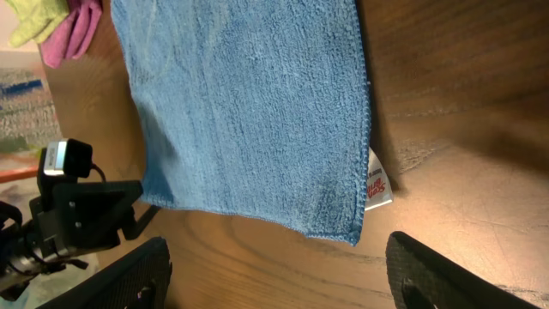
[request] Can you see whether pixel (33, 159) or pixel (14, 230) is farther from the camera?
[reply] Pixel (33, 159)
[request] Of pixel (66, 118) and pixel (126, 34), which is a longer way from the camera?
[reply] Pixel (66, 118)
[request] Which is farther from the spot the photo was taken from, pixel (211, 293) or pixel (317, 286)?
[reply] Pixel (211, 293)
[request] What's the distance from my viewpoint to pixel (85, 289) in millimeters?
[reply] 61mm
